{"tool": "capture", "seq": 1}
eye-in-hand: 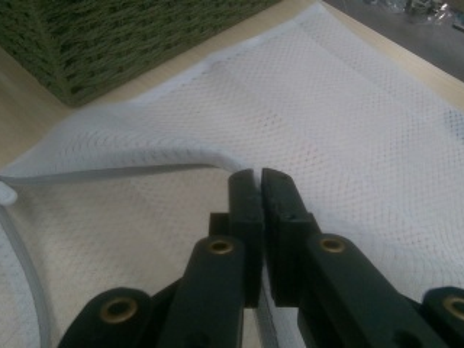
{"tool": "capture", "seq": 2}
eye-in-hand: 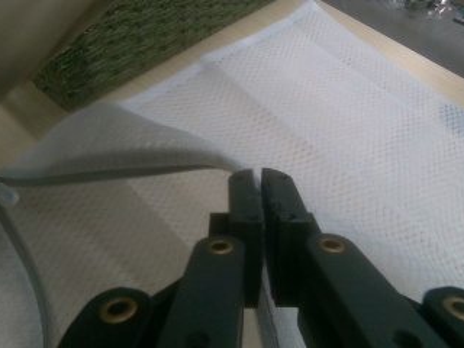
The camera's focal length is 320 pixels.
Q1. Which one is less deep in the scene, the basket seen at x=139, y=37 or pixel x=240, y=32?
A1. The basket seen at x=139, y=37.

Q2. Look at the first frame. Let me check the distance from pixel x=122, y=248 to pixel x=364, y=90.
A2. 29.1cm.

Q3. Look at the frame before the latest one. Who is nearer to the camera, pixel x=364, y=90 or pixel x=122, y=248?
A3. Pixel x=122, y=248.

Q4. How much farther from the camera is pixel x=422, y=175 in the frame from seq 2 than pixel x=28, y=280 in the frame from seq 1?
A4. 10.0cm.

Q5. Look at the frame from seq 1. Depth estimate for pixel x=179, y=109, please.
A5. 28.6cm.

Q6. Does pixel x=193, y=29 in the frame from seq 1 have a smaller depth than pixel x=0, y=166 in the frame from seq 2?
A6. No.

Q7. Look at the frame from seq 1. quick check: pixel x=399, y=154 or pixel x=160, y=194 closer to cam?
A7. Pixel x=160, y=194.

